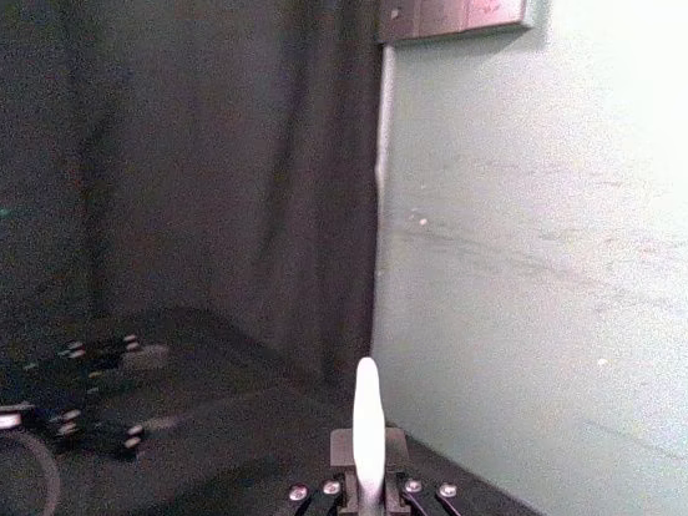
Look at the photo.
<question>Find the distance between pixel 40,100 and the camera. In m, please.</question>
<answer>Depth: 0.658 m.</answer>
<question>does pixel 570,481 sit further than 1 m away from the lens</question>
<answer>no</answer>
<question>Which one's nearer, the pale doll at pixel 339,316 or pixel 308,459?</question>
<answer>The camera can't see the pale doll from here.</answer>
